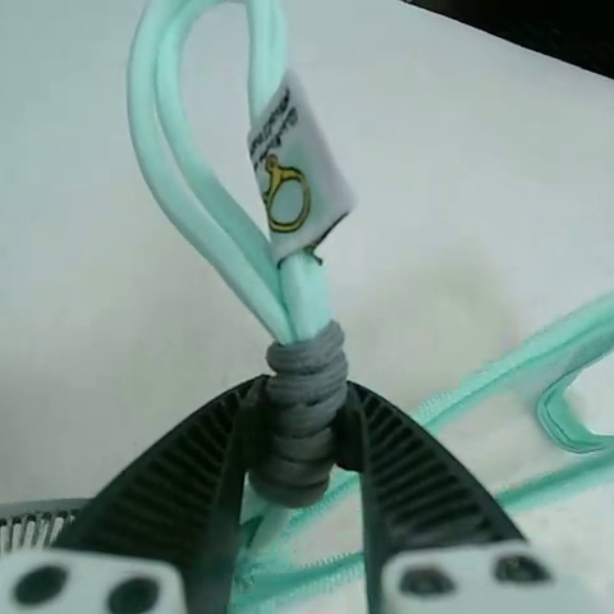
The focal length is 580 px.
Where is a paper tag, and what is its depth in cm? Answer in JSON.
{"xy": [306, 192], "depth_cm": 11.3}
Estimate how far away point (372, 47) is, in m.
0.395
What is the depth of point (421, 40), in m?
0.396
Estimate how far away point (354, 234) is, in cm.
33.4
